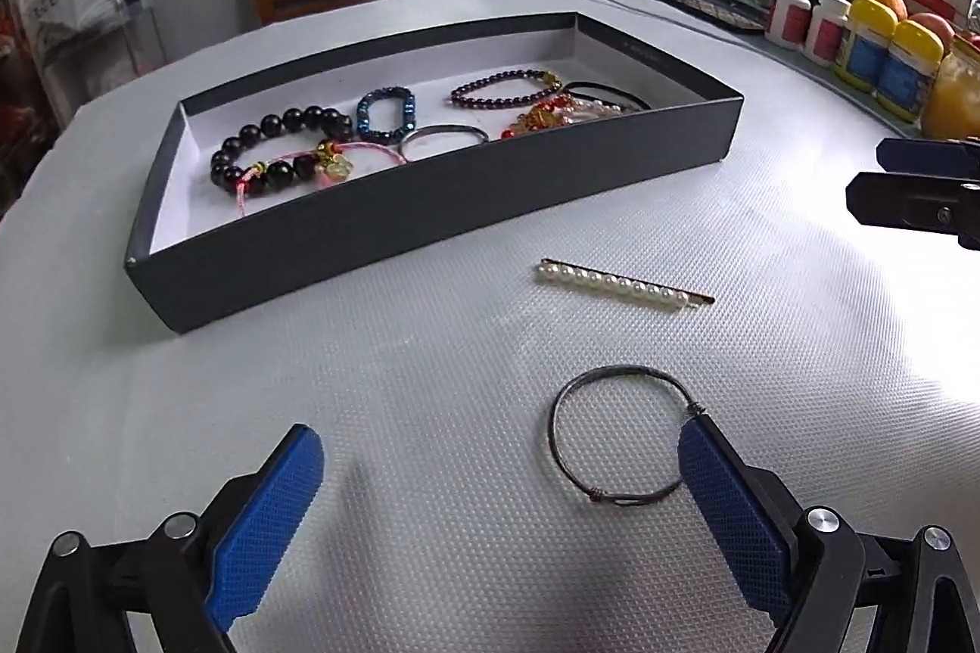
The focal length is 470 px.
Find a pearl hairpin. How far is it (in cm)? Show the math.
Pixel: (623, 284)
Edges: (534, 268), (702, 307)
Size in pixels = √((702 - 534)² + (307 - 268)²) = 172 px
True size ≈ 6.7 cm
Depth = focal length · true size / size in pixels = 470 · 6.7 / 172 = 18.3 cm
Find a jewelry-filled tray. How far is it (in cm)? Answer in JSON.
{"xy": [427, 197], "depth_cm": 17.1}
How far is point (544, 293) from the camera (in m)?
0.173
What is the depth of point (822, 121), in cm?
29.9
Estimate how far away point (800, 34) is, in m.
0.414
